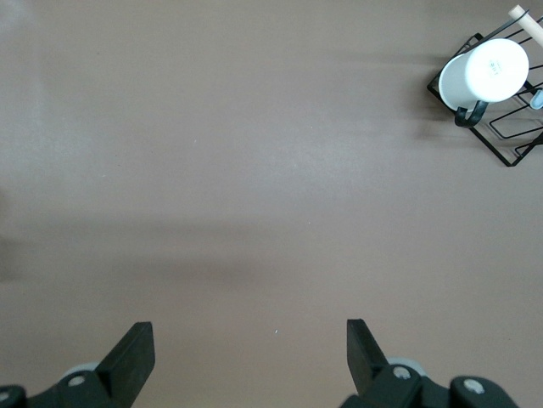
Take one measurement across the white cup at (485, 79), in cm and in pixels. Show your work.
Physical span ≈ 8.2 cm
Endpoints: (471, 50), (496, 101)
Span in pixels = √((496 - 471)² + (101 - 50)²) = 57 px
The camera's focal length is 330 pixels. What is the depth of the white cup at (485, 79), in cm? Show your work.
Distance = focal length × physical span / span in pixels = 330 × 8.2 / 57 = 47.5 cm
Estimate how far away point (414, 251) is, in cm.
63.4
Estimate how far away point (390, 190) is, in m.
0.626
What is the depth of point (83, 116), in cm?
61.3
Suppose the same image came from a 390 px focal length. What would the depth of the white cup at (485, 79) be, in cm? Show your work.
Distance = focal length × physical span / span in pixels = 390 × 8.2 / 57 = 56.1 cm
